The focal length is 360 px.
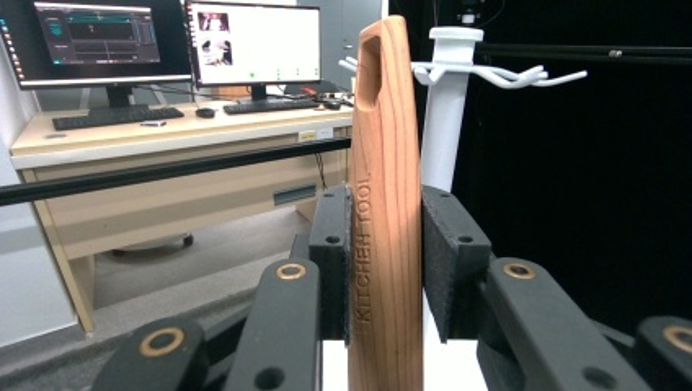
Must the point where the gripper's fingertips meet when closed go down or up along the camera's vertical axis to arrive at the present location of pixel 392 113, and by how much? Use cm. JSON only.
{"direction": "up", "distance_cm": 2.9}

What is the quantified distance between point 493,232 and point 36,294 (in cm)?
164.9

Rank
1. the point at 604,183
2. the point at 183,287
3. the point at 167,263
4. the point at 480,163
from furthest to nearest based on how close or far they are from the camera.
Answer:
the point at 167,263, the point at 183,287, the point at 480,163, the point at 604,183

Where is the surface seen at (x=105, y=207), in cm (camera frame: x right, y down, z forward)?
(-84.2, 4.2, 122.8)

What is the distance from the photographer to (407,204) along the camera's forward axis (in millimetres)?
92

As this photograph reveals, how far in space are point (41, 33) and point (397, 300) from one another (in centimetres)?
172.7

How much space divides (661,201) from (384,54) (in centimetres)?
120.3

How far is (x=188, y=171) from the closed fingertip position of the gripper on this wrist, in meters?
1.019

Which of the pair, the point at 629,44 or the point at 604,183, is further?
the point at 604,183

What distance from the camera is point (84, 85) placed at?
1.380m

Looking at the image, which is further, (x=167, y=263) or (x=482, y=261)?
(x=167, y=263)

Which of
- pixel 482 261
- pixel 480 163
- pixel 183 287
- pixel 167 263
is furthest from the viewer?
pixel 167 263

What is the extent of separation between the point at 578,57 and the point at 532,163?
35.3 centimetres

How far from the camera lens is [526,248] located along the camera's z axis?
4.272ft

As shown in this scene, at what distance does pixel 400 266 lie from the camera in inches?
3.57

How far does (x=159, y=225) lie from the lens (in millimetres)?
1350

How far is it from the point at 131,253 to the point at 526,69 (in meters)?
1.943

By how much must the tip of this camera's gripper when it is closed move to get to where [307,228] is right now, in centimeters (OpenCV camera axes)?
(-23.4, 18.5, 194.2)

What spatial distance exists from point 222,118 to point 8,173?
2.268ft

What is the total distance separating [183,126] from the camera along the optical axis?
4.338 feet

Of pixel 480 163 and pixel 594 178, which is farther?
pixel 480 163

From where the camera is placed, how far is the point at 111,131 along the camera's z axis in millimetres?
1229

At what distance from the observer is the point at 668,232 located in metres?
0.953

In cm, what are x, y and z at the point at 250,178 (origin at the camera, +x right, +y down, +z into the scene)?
(-40.0, -7.3, 148.0)

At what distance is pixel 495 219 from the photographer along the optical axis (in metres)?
1.377

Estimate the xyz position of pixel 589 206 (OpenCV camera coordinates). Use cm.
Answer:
(75.8, 3.2, 109.4)

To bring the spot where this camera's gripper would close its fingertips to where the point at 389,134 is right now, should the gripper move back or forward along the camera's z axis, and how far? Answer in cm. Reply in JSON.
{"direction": "back", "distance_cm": 2.2}
